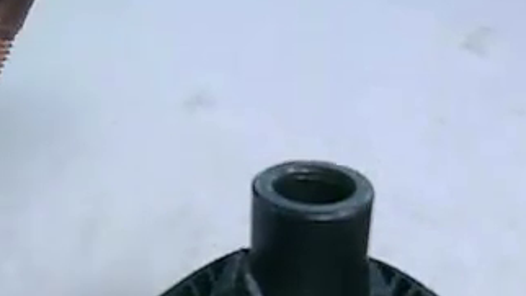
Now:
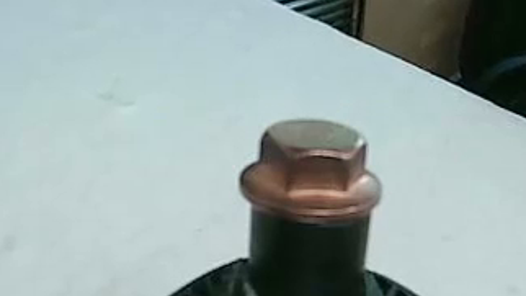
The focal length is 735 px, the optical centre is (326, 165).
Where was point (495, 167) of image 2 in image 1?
out of view
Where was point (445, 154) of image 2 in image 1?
out of view
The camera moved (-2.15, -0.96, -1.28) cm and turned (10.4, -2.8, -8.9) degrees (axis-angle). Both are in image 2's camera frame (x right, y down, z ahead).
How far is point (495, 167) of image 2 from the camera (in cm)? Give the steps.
Match in image 1: out of view, so can't triangulate
Estimated depth ≈ 42.4 cm
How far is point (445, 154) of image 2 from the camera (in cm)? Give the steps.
Match in image 1: out of view, so can't triangulate
Estimated depth ≈ 42.5 cm
